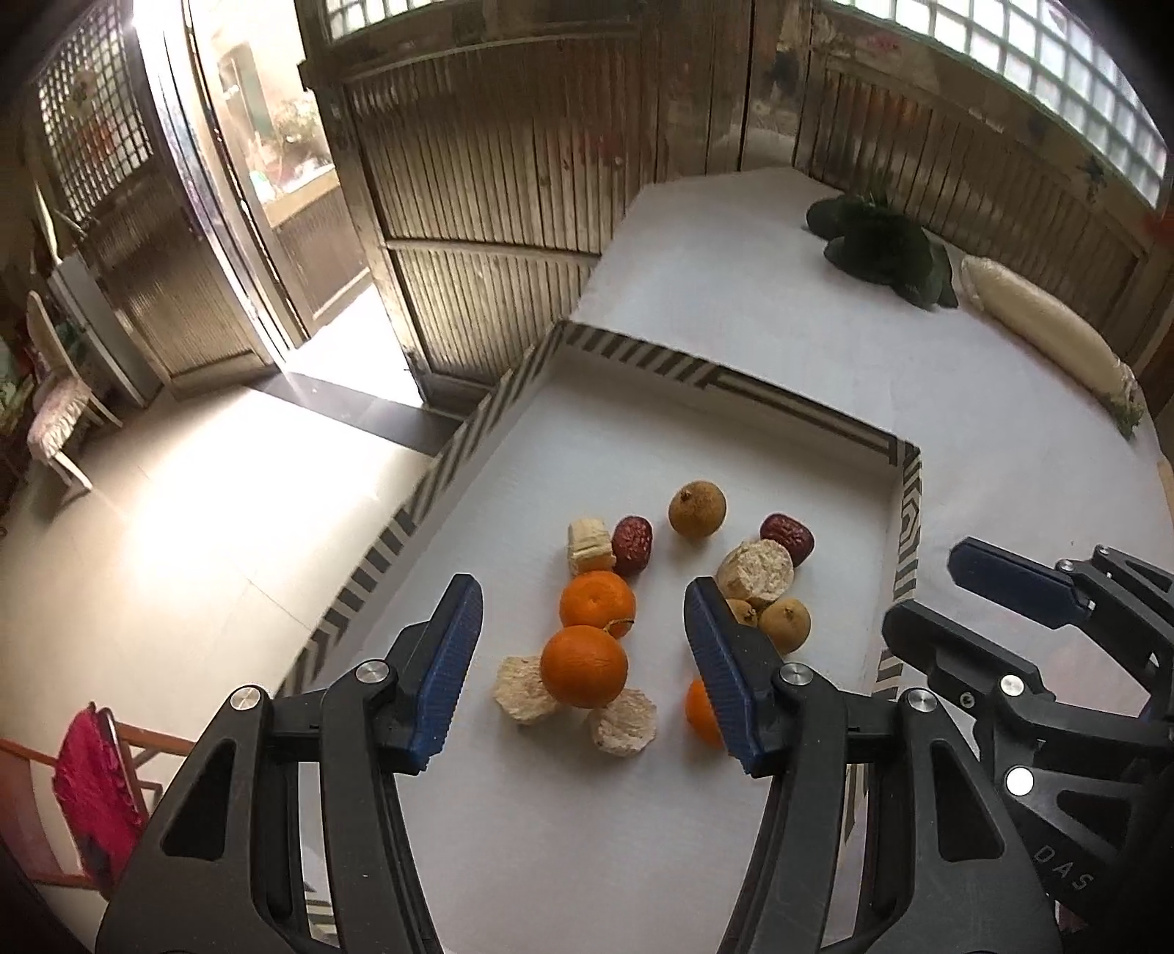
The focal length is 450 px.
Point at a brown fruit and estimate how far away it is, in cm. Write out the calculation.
Pixel: (698, 505)
Edge pixels: (679, 533), (716, 487)
Size in the image = sqrt((716 - 679)^2 + (533 - 487)^2) = 59 px
Real size ≈ 2.7 cm
Depth = focal length * real size / size in the image = 450 * 2.7 / 59 = 20.6 cm
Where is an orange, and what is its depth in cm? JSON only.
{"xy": [585, 664], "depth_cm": 14.4}
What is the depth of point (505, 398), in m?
0.23
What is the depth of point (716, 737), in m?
0.15
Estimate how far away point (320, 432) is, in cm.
133.3
